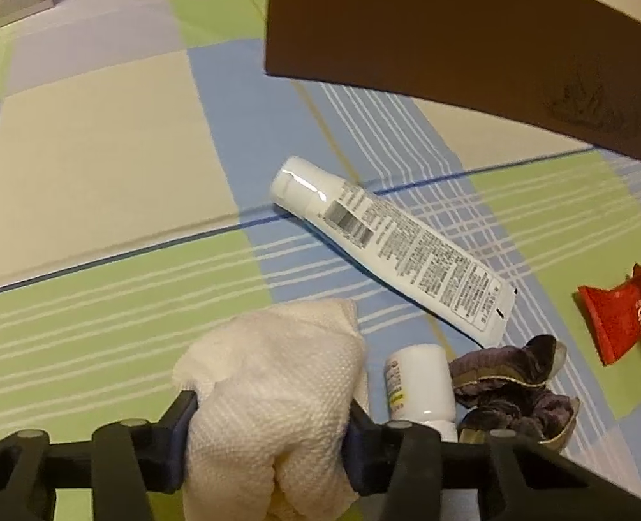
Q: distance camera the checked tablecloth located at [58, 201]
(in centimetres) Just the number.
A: 23.8
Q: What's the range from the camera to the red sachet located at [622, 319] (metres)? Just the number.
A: 0.226
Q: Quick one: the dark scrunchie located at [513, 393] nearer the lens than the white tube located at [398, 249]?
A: Yes.
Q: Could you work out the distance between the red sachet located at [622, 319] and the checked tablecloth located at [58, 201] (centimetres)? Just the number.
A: 32.2
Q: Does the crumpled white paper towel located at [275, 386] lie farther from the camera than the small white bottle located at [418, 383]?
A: No.
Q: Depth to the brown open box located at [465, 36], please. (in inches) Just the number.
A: 10.9
